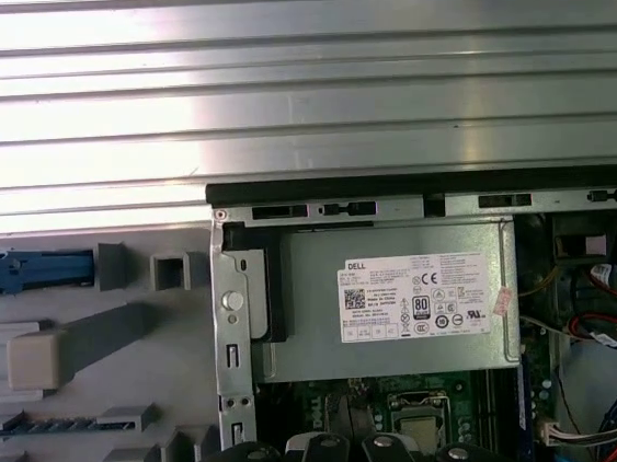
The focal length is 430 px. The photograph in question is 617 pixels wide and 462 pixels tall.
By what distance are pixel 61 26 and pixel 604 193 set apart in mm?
433

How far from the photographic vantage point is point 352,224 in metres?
0.22

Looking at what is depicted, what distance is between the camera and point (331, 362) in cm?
21.9

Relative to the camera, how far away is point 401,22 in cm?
38.3

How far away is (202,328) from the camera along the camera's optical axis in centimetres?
37.1

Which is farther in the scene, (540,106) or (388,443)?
(540,106)

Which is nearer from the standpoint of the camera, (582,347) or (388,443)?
(388,443)

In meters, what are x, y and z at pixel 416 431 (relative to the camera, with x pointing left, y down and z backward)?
(-0.090, 0.166, -0.350)

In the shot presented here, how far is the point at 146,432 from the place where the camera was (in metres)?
0.36

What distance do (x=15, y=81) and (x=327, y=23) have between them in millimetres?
276

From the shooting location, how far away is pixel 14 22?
38.6 centimetres

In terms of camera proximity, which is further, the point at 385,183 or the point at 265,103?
the point at 265,103

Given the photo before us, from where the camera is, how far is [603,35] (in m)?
0.38

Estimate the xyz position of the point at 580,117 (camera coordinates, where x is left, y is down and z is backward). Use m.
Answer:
(-0.243, -0.101, -0.379)

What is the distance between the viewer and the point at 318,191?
20.8 cm

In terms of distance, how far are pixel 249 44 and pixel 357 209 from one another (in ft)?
0.80

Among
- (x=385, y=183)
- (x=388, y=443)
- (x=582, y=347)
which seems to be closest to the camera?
(x=388, y=443)

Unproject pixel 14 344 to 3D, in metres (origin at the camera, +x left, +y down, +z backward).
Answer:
(0.157, 0.061, -0.233)

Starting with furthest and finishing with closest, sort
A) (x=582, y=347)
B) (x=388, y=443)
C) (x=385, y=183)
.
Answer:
(x=582, y=347)
(x=385, y=183)
(x=388, y=443)

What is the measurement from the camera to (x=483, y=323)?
0.718 ft

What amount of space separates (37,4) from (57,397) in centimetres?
34.0

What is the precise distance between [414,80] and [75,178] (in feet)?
1.01

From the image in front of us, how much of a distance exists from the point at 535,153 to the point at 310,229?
10.47 inches
